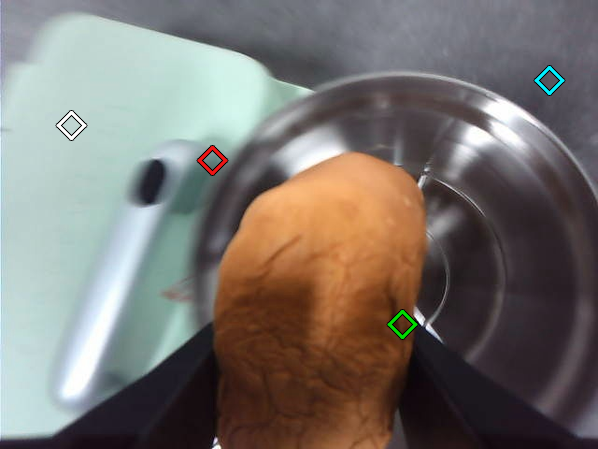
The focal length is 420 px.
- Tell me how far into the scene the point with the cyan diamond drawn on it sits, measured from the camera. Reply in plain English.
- The point with the cyan diamond drawn on it appears at a camera distance of 28.2 centimeters.
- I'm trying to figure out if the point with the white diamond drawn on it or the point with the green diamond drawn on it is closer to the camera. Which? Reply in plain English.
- For the point with the white diamond drawn on it versus the point with the green diamond drawn on it, closer to the camera is the point with the green diamond drawn on it.
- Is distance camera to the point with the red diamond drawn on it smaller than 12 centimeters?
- Nope
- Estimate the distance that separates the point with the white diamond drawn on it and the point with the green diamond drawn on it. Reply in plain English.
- In the real scene, the point with the white diamond drawn on it and the point with the green diamond drawn on it are separated by 23.7 centimeters, point to point.
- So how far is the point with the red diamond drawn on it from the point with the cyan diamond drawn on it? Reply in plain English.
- The distance of the point with the red diamond drawn on it from the point with the cyan diamond drawn on it is about 23.0 centimeters.
